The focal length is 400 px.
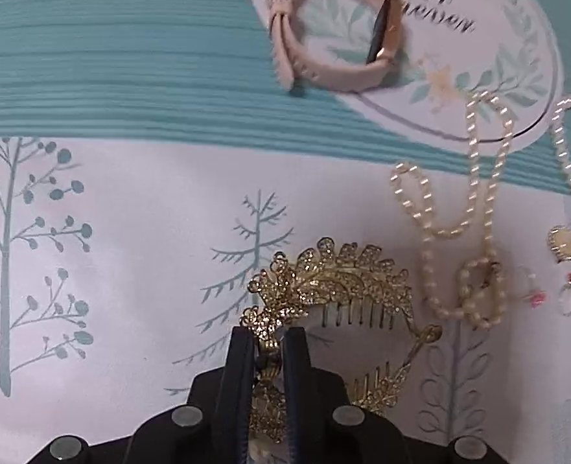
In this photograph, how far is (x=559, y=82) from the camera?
195 mm

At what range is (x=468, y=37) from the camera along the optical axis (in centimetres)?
18.6

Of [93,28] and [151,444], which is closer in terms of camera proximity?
[151,444]

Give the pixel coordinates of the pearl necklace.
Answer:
[468, 225]

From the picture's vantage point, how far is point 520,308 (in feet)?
0.530

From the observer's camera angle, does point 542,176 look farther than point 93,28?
Yes

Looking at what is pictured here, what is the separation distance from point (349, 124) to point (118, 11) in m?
0.121

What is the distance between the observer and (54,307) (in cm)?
13.1

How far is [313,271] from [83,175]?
9.6 centimetres

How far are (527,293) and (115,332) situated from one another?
0.591ft

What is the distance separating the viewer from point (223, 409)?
3.24 inches

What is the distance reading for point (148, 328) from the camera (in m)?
0.136

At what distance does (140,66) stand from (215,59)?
33mm

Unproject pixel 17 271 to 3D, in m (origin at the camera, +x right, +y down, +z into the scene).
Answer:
(-0.105, 0.016, 0.130)

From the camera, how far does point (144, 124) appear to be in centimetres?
14.9

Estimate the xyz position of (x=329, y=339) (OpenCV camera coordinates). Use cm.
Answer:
(1.7, 4.0, 14.5)

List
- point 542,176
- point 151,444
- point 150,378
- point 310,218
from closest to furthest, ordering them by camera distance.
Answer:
point 151,444 → point 150,378 → point 310,218 → point 542,176

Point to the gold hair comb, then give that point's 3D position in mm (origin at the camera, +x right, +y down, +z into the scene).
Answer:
(332, 290), at (17, 20, 138)

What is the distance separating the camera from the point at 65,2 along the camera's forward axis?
153mm

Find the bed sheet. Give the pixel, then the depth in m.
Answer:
(54,309), 0.131 m
